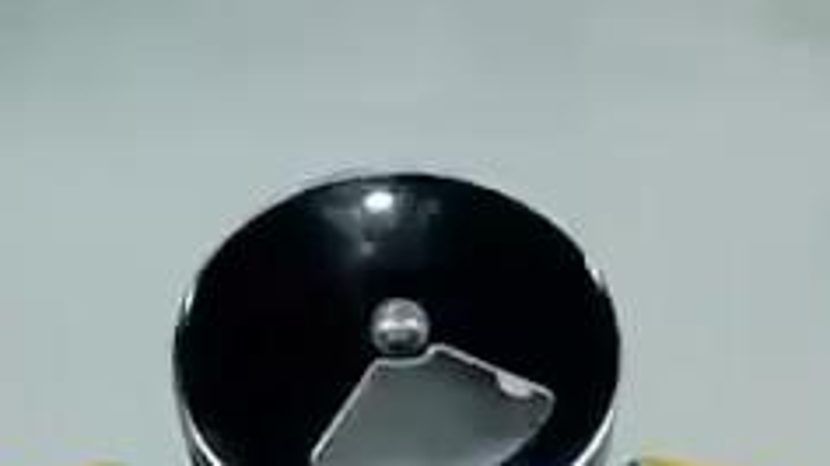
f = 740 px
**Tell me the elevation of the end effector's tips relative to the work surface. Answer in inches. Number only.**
0.9

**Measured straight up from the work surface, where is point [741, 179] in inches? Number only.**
0.0

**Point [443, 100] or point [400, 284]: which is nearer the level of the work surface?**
point [443, 100]

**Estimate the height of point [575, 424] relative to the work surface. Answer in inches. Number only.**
2.9

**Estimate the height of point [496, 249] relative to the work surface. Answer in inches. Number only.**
3.1

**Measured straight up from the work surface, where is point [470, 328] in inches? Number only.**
3.0

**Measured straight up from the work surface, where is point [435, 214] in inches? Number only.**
3.2

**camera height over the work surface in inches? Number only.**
5.7

